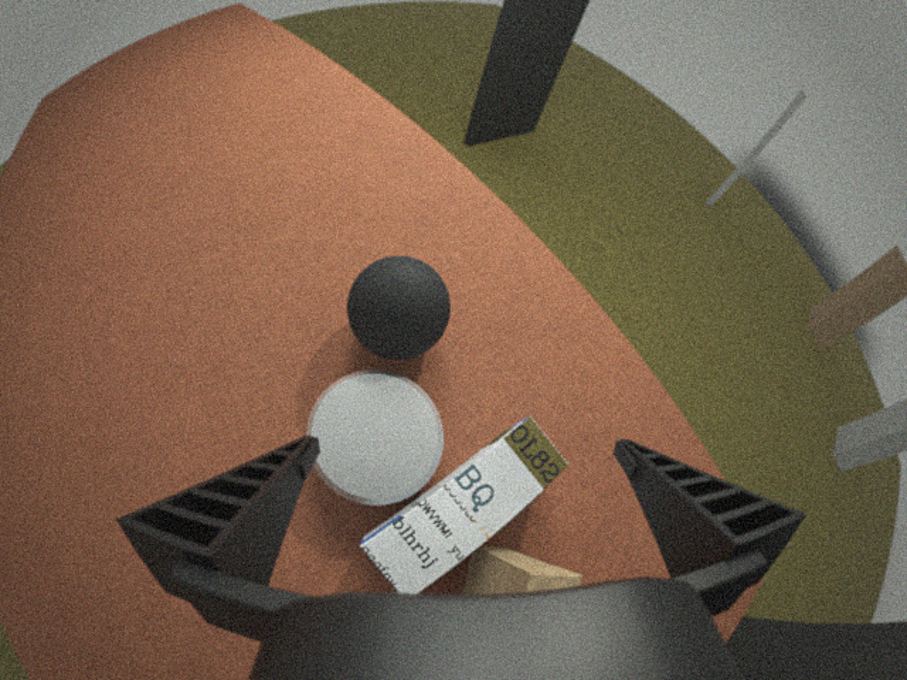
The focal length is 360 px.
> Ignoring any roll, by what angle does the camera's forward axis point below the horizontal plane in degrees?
63
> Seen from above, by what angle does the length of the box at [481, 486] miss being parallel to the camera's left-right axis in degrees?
38
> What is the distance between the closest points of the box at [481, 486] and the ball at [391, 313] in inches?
3
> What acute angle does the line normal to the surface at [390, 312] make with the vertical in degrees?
36
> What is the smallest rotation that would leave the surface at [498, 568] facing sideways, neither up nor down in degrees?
0
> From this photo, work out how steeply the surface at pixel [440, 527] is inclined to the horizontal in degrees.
0
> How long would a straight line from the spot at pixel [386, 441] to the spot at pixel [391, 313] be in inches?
3
